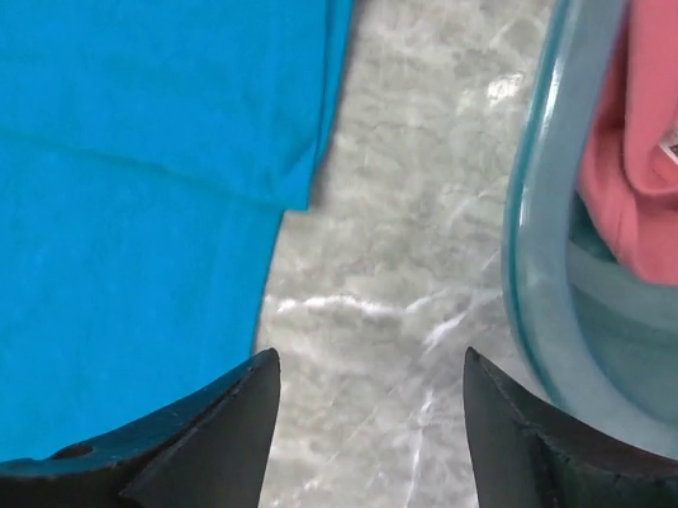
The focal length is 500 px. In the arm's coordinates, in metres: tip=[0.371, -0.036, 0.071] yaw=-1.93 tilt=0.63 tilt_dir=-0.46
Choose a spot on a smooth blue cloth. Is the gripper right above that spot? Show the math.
Smooth blue cloth: pixel (150, 133)
Spot straight below the gripper: (364, 310)
Gap right in the picture ≈ -0.077 m
Gap up in the picture ≈ 0.069 m
Picture right, in the arm's axes = (cos(yaw), sin(yaw)) = (cos(-1.93), sin(-1.93)) = (-0.352, -0.936)
Picture up, in the arm's axes = (-sin(yaw), cos(yaw)) = (0.936, -0.352)
Move = gap right × picture right + gap up × picture up = -0.077 × (-0.352, -0.936) + 0.069 × (0.936, -0.352) = (0.092, 0.048) m
New position = tip + move = (0.371, -0.036) + (0.092, 0.048) = (0.463, 0.012) m
Length of the move = √(0.092² + 0.048²) = 0.104 m
Lined up (within 0.02 m)? 0.104 ≥ 0.02, so no
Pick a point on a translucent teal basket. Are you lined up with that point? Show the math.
Translucent teal basket: pixel (668, 368)
Spot straight below the gripper: (364, 310)
Gap right in the picture ≈ 0.138 m
Gap up in the picture ≈ -0.029 m
Picture right, in the arm's axes = (cos(yaw), sin(yaw)) = (cos(-1.93), sin(-1.93)) = (-0.352, -0.936)
Picture up, in the arm's axes = (-sin(yaw), cos(yaw)) = (0.936, -0.352)
Move = gap right × picture right + gap up × picture up = 0.138 × (-0.352, -0.936) + (-0.029) × (0.936, -0.352) = (-0.076, -0.119) m
New position = tip + move = (0.371, -0.036) + (-0.076, -0.119) = (0.295, -0.155) m
Length of the move = √((-0.076)² + (-0.119)²) = 0.141 m
Lined up (within 0.02 m)? 0.141 ≥ 0.02, so no
